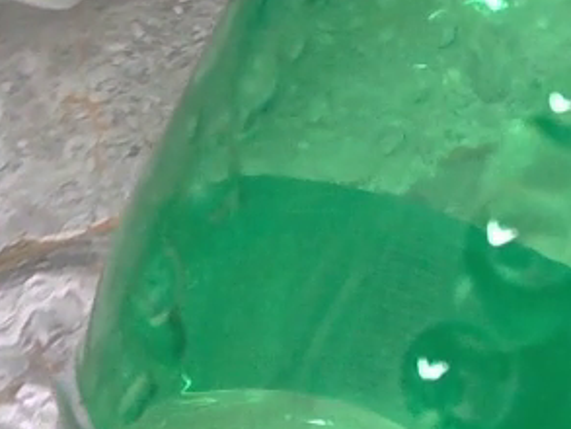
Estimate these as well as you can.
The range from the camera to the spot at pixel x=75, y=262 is 20.0 cm.
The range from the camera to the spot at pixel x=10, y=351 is 20.9 cm.
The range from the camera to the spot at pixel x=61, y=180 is 19.5 cm.
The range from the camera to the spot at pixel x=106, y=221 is 19.5 cm.
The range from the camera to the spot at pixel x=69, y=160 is 19.3 cm.
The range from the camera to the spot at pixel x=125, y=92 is 18.7 cm.
